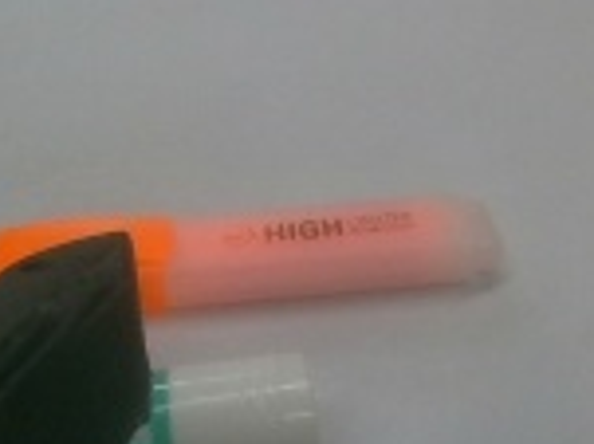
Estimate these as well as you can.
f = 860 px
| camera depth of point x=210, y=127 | 26.8 centimeters |
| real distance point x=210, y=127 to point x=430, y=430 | 12.4 centimeters |
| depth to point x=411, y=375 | 19.6 centimeters |
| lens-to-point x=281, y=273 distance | 20.7 centimeters |
